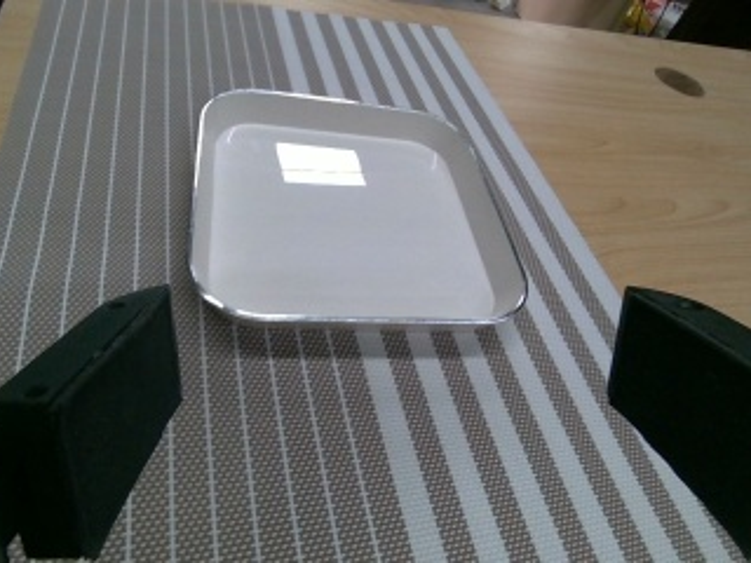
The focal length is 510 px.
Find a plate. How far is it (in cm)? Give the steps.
Location: (350, 221)
Edge pixels: (193, 205), (498, 211)
Size in pixels = √((498 − 193)² + (211 − 205)²) = 305 px
True size ≈ 15.6 cm
Depth = focal length × true size / size in pixels = 510 × 15.6 / 305 = 26.1 cm
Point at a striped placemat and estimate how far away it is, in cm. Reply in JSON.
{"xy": [76, 212], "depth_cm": 22.6}
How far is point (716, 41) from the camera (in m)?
1.326
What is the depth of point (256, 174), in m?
0.262
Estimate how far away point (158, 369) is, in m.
0.082
